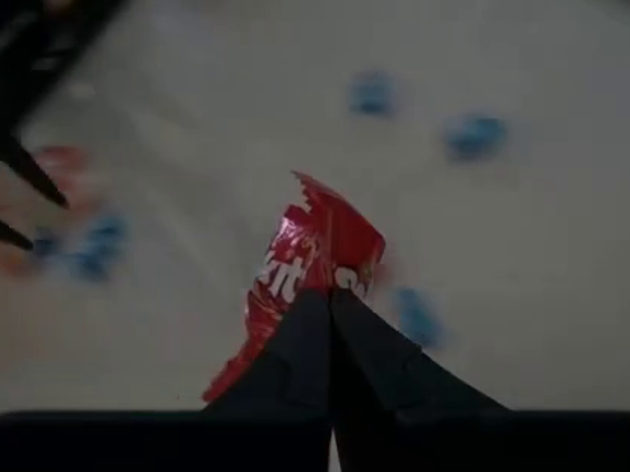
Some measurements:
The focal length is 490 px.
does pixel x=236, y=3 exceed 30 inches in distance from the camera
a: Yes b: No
b
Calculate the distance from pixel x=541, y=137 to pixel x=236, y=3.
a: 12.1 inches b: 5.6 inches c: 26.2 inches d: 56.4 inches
a
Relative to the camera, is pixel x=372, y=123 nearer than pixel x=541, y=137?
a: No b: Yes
a
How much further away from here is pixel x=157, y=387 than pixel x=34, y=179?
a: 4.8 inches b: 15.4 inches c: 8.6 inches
a
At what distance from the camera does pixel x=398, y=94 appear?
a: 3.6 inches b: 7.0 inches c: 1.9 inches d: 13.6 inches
d
